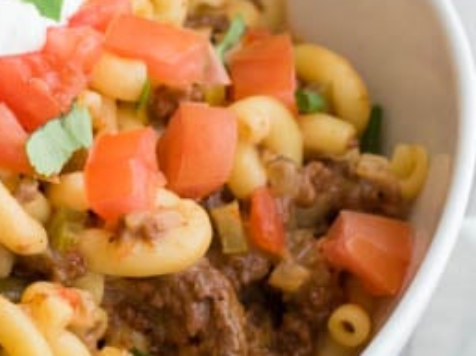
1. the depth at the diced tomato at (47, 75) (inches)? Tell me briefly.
From the viewpoint of this photo, the diced tomato at (47, 75) is 19.5 inches away.
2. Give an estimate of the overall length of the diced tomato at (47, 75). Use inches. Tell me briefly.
Taking its longest dimension, the diced tomato at (47, 75) measures about 0.7 inches.
